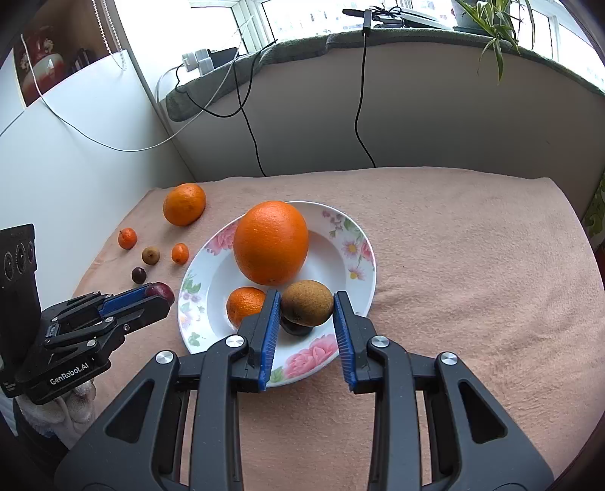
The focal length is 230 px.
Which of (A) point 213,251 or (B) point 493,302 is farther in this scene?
(A) point 213,251

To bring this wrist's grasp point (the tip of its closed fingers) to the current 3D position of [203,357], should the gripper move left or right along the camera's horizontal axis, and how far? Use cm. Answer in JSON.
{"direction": "left", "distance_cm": 3.6}

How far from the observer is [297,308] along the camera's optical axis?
109 millimetres

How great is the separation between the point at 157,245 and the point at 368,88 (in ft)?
1.416

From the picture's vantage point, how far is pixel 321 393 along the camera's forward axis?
0.450ft

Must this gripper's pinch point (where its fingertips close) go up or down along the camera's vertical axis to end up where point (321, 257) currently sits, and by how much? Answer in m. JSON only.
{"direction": "up", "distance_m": 0.020}

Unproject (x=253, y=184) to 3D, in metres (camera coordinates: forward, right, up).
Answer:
(0.348, -0.077, 0.084)

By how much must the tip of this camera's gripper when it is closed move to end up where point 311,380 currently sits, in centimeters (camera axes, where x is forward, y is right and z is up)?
(1.7, 0.4, -6.6)

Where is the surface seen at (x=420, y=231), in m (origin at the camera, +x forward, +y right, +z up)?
(0.209, 0.115, 0.007)

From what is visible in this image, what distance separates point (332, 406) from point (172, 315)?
0.629ft

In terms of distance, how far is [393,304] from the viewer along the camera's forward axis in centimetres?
17.0

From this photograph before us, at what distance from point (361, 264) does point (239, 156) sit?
43.7 centimetres

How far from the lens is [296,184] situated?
317 mm

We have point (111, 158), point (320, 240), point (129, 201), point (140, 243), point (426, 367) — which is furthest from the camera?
point (129, 201)

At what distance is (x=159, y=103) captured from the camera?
43.8cm

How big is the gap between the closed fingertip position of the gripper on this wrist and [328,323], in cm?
4.4

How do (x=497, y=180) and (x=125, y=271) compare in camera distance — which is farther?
(x=125, y=271)

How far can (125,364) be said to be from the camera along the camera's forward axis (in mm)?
182

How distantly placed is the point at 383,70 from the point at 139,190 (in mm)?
578

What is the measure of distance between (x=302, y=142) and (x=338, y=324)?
0.406 metres

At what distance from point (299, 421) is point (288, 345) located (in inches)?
2.38

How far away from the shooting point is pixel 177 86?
16.25 inches

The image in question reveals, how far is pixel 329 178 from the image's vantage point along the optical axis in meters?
0.305

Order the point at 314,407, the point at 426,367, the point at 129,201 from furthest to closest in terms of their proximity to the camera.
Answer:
the point at 129,201 > the point at 314,407 > the point at 426,367

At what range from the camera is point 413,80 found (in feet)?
0.931

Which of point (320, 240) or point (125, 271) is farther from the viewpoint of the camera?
point (125, 271)

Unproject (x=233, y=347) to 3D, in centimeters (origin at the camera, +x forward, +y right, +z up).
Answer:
(7.4, -2.5, -3.9)
